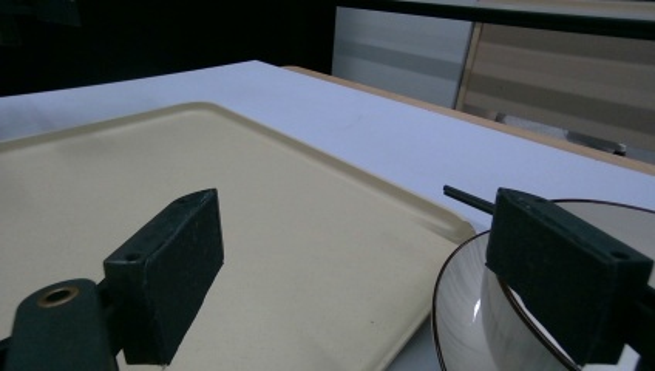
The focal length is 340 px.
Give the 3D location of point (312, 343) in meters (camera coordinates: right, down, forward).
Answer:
(-0.007, 0.076, 0.161)

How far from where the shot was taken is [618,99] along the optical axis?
1092 mm

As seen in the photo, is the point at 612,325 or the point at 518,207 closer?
the point at 612,325

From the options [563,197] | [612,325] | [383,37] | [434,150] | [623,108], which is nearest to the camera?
[612,325]

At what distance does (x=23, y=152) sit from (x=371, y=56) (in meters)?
1.513

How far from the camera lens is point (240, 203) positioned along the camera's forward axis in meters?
0.261

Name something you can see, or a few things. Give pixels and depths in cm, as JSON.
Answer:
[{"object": "plate", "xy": [464, 308], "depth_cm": 15.9}]

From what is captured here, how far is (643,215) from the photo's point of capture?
0.145 meters

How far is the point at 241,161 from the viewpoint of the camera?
1.046ft

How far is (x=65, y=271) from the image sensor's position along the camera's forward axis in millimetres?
195

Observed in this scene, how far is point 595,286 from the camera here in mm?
65

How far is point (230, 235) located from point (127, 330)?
168 mm

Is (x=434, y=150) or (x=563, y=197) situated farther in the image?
(x=434, y=150)

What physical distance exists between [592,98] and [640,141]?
0.199 meters

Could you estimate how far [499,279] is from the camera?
0.314 feet

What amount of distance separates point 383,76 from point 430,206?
58.07 inches

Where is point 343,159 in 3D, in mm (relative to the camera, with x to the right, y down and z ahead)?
(17, -25, 332)

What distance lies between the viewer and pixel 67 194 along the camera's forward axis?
264 millimetres
